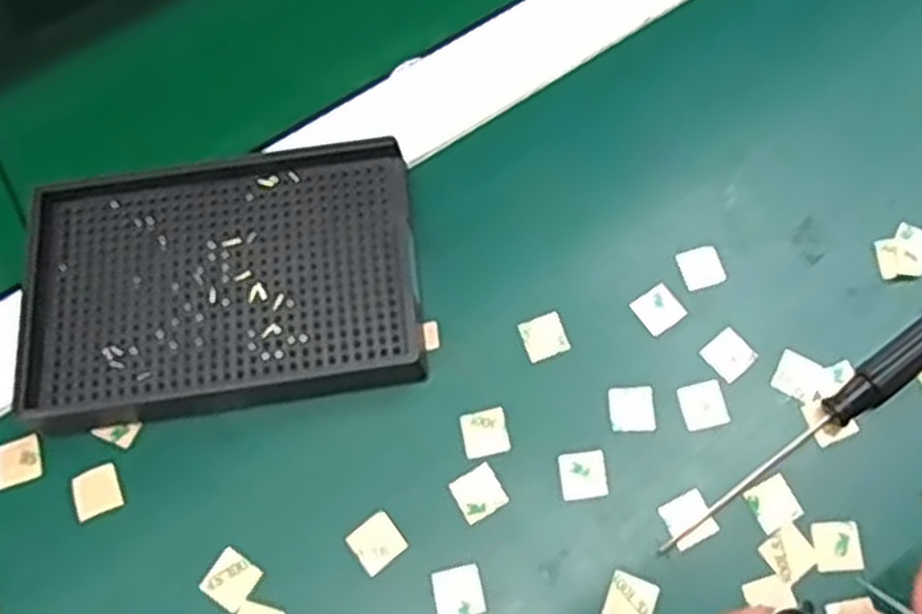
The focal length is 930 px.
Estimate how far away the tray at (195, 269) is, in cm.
34.0
